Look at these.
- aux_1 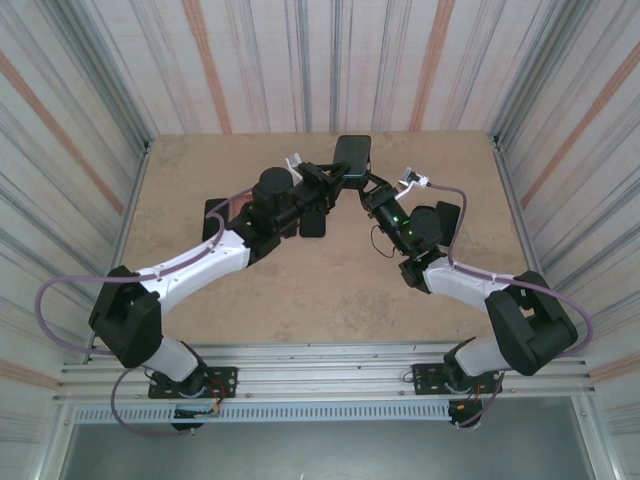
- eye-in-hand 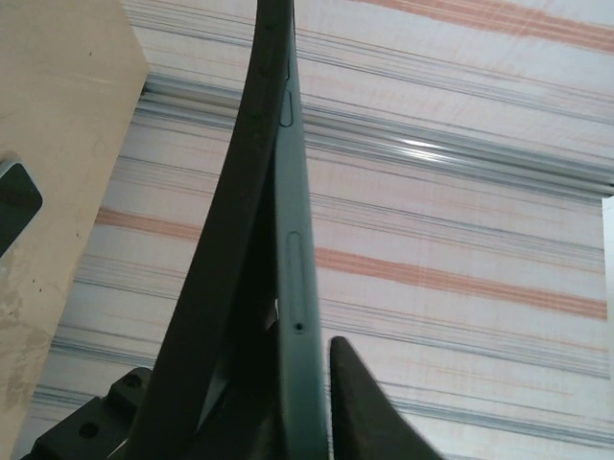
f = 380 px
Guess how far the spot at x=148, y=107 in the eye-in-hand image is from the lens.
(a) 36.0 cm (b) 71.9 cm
b
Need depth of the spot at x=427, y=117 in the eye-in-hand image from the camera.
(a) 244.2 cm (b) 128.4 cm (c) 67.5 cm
c
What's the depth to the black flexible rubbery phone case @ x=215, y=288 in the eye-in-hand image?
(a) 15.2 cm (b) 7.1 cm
b
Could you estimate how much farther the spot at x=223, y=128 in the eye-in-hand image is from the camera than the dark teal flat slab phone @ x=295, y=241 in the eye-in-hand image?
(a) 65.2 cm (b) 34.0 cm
a
